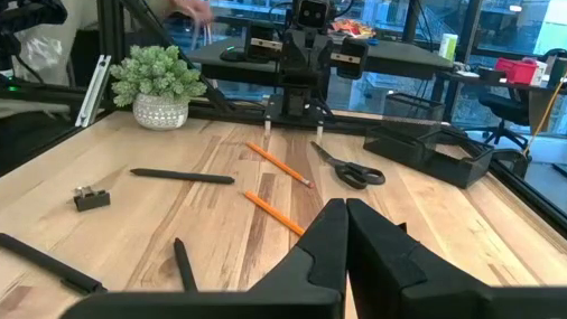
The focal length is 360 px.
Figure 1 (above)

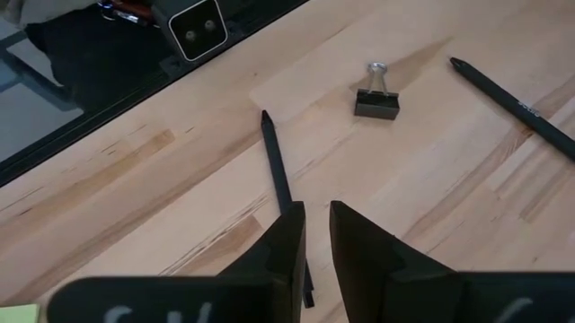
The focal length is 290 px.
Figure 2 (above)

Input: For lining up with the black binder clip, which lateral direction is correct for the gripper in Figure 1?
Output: left
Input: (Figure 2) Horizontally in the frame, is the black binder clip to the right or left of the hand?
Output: right
